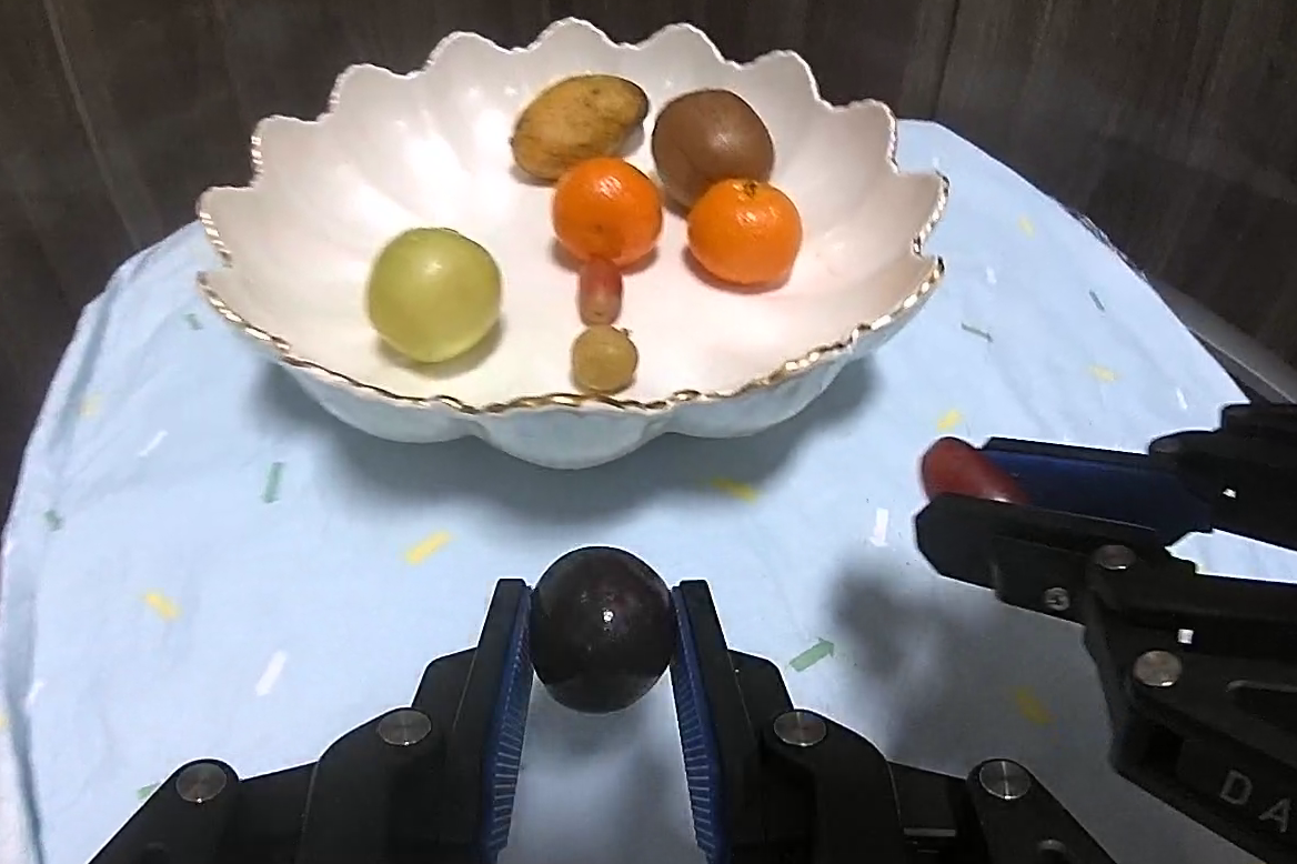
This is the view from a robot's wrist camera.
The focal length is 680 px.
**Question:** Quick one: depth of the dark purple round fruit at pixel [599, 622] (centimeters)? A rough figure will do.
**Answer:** 10 cm.

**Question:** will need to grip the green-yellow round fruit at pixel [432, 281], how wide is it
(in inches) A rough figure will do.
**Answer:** 2 in.

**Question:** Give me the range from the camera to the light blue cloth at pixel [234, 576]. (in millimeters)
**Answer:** 192 mm.

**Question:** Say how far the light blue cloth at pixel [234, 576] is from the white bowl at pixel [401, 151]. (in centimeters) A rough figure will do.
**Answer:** 22 cm.

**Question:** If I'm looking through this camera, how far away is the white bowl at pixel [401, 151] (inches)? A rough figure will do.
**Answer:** 12 in.

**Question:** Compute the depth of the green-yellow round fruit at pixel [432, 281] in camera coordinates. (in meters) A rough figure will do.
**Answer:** 0.22 m.

